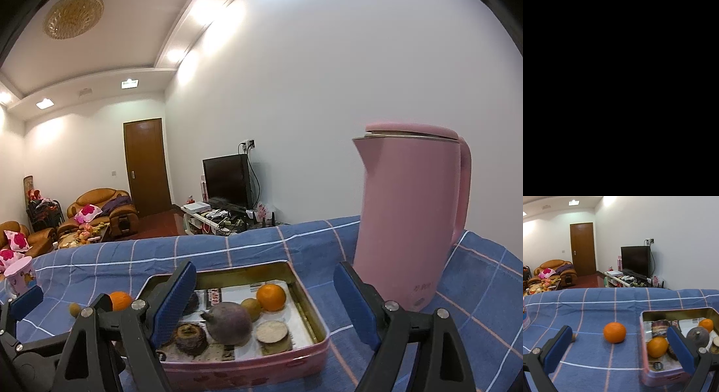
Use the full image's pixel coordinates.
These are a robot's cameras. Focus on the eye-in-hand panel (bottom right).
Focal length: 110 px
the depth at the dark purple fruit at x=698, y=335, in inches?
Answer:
6.0 in
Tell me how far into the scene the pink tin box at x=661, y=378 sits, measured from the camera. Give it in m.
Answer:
0.111 m
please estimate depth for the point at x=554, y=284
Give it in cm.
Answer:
180.5 cm
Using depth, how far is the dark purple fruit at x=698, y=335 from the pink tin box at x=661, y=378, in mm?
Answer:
96 mm
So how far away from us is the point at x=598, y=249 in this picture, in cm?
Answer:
389.6 cm
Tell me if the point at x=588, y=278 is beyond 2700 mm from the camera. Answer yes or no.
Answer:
yes
